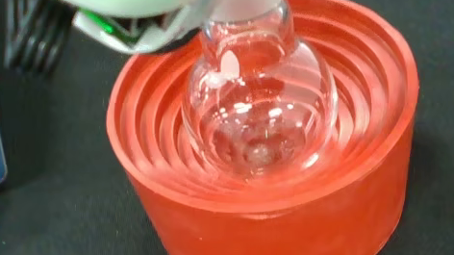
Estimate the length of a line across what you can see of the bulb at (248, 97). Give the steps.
True size ~ 4.7 cm
Endpoints: (187, 130), (322, 59)
Size in pixels = sqrt((322 - 187)**2 + (130 - 59)**2) = 153 px
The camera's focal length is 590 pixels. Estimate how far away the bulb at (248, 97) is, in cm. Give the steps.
Depth = focal length * true size / size in pixels = 590 * 4.7 / 153 = 18.1 cm
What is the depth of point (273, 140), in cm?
17.7
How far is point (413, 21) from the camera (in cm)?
25.8
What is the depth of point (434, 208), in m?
0.201
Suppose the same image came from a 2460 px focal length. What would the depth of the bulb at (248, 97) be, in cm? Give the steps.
Depth = focal length * true size / size in pixels = 2460 * 4.7 / 153 = 75.6 cm
